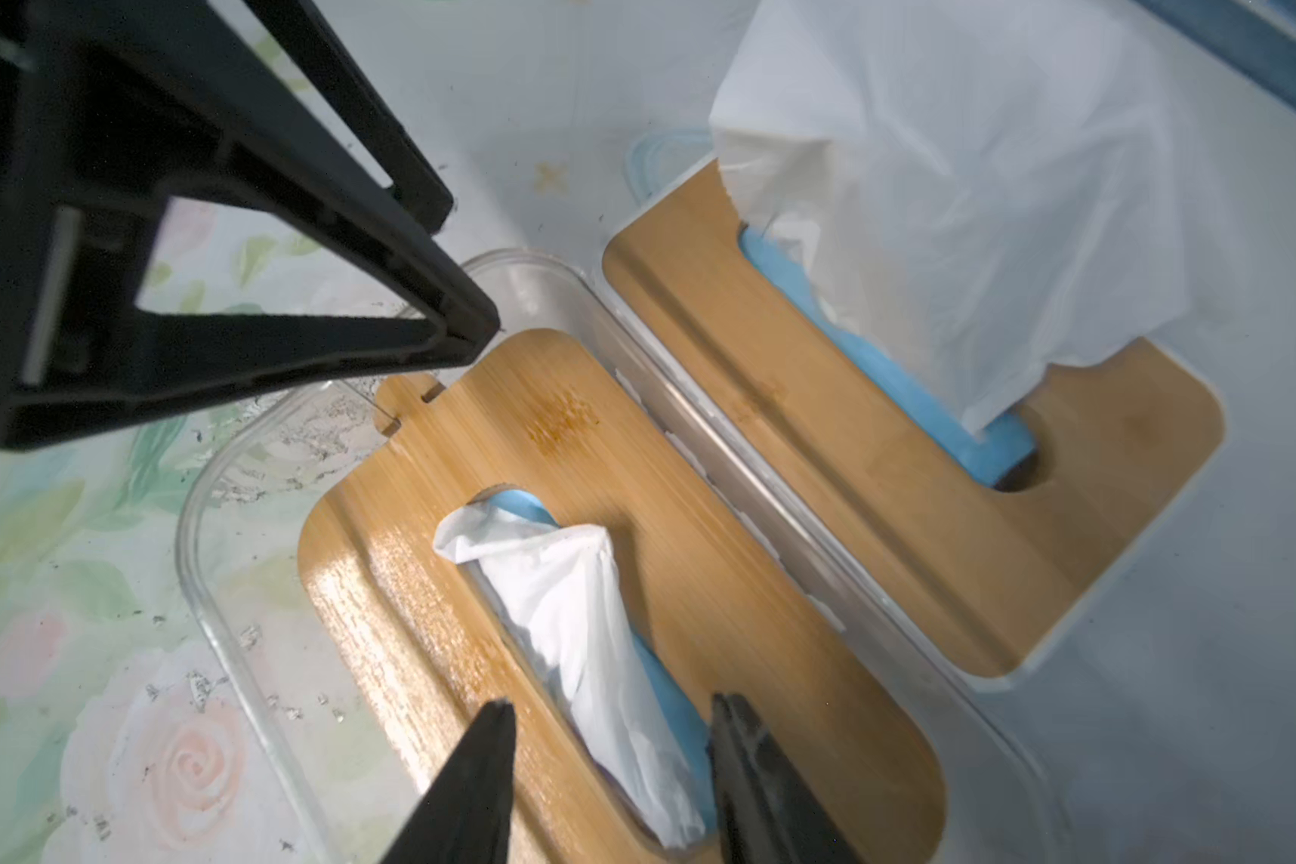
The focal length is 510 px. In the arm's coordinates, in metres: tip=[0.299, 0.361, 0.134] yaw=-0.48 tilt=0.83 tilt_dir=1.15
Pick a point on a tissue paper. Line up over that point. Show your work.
Tissue paper: pixel (556, 609)
Spot straight below the gripper: (611, 696)
Offset right in the picture ≈ -0.015 m
Offset up in the picture ≈ 0.019 m
Picture right, in the arm's axes = (cos(yaw), sin(yaw)) = (cos(-0.48), sin(-0.48)) = (0.887, -0.462)
Picture up, in the arm's axes = (-sin(yaw), cos(yaw)) = (0.462, 0.887)
Move = offset right * picture right + offset up * picture up = -0.015 * (0.887, -0.462) + 0.019 * (0.462, 0.887) = (-0.005, 0.024) m
New position = tip + move = (0.299, 0.361) + (-0.005, 0.024) = (0.294, 0.385) m
Distance to move = sqrt((-0.005)^2 + 0.024^2) = 0.025 m
Lined up to begin with (within 0.02 m)? 0.025 >= 0.02, so no
